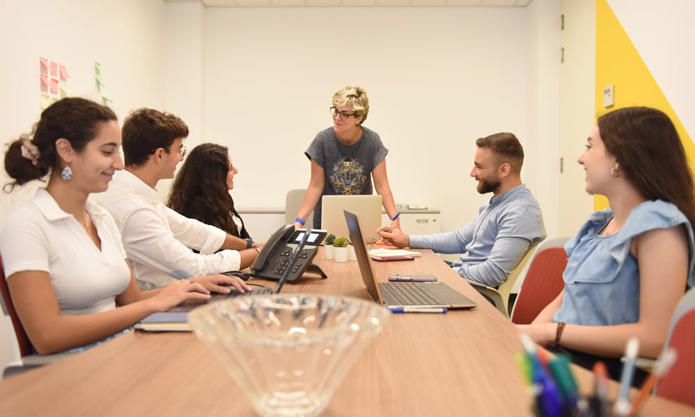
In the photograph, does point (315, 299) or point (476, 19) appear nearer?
point (315, 299)

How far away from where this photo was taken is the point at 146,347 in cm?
104

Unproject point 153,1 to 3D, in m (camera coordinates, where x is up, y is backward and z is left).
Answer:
(1.89, -4.78, 1.77)

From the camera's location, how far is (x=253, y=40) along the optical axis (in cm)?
521

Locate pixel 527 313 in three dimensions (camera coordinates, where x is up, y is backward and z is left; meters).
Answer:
(-0.39, -1.96, -0.67)

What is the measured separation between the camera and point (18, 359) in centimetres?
122

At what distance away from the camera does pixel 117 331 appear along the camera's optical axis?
1.34 m

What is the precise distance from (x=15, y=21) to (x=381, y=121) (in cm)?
325

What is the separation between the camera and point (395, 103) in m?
5.23

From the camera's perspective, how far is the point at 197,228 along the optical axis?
2.46 metres

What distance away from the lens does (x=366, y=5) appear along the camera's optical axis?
5.15 m

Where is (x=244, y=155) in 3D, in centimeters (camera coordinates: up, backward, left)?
(53, -527, 104)

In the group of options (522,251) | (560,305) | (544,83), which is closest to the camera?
(560,305)

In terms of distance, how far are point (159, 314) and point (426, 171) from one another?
4252 millimetres

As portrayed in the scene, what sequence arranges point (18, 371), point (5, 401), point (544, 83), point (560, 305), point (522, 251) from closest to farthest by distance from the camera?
point (5, 401) < point (18, 371) < point (560, 305) < point (522, 251) < point (544, 83)

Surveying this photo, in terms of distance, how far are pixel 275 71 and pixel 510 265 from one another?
11.9 feet

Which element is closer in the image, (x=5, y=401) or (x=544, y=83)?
(x=5, y=401)

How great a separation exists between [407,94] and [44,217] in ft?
14.0

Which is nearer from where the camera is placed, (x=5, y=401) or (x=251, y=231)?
(x=5, y=401)

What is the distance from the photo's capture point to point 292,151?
5258mm

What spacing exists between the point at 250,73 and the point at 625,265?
14.7 feet

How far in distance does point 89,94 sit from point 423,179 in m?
3.07

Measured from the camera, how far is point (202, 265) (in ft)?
6.40
